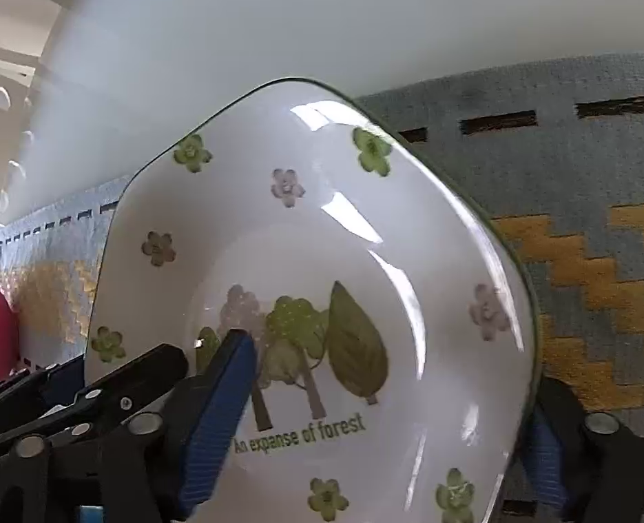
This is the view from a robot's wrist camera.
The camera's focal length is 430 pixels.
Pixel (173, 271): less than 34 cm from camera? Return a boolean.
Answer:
True
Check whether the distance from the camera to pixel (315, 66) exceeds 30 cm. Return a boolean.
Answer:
False
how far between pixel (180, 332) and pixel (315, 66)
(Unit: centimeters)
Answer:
13 cm.
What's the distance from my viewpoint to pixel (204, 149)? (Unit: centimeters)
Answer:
16 cm.
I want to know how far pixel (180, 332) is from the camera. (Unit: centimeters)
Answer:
18 cm.
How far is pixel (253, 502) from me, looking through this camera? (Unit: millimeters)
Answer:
148 mm.
